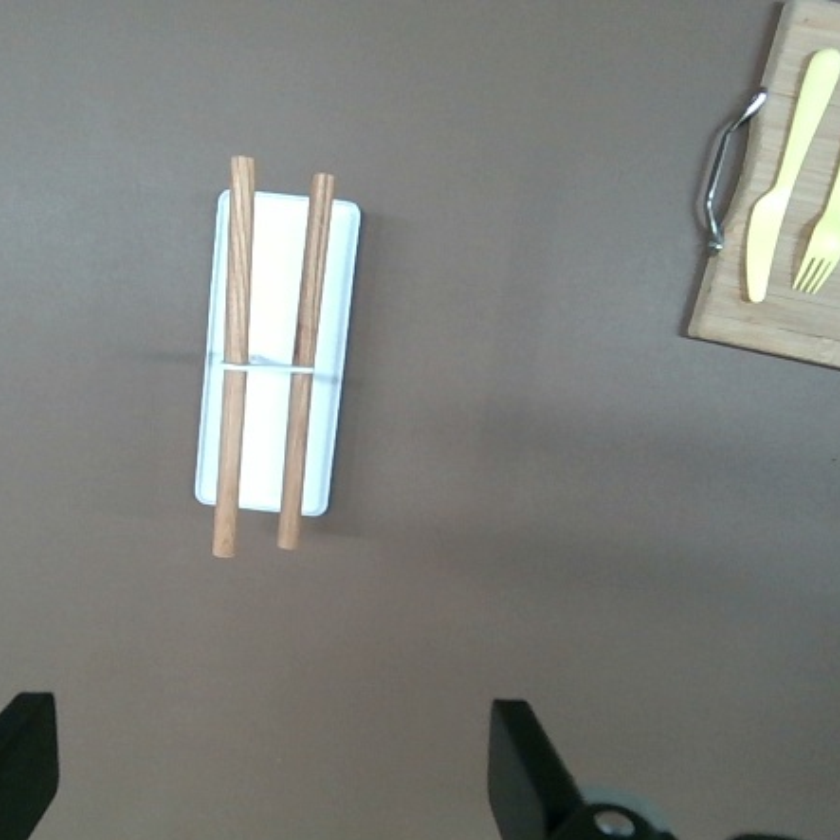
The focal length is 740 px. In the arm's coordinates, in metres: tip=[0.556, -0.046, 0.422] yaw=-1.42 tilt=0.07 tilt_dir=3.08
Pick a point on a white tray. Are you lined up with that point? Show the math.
White tray: at (279, 237)
Spot straight below the gripper: (314, 464)
Offset right in the image: about -0.022 m
Offset up in the image: about 0.167 m
Image right, in the arm's axes = (cos(yaw), sin(yaw)) = (cos(-1.42), sin(-1.42)) = (0.150, -0.989)
Image up, in the arm's axes = (-sin(yaw), cos(yaw)) = (0.989, 0.150)
Move = offset right * image right + offset up * image up = -0.022 * (0.150, -0.989) + 0.167 * (0.989, 0.150) = (0.162, 0.047) m
New position = tip + move = (0.556, -0.046) + (0.162, 0.047) = (0.718, 0.001) m
Length of the move = sqrt(0.162^2 + 0.047^2) = 0.169 m
Lined up (within 0.02 m)? 0.169 >= 0.02, so no
